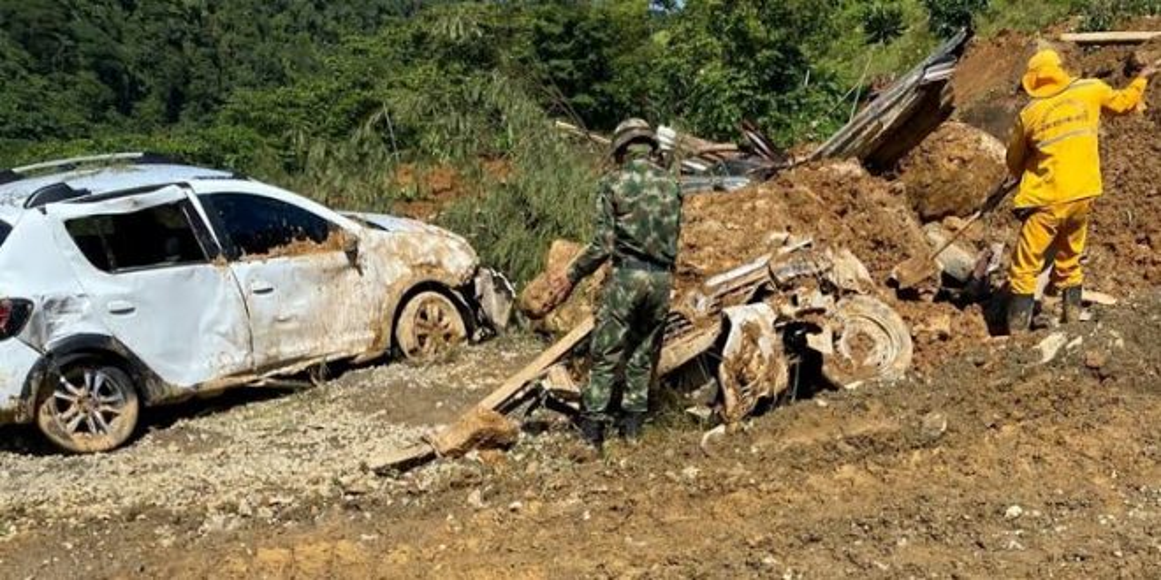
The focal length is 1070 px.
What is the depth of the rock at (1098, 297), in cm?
722.3
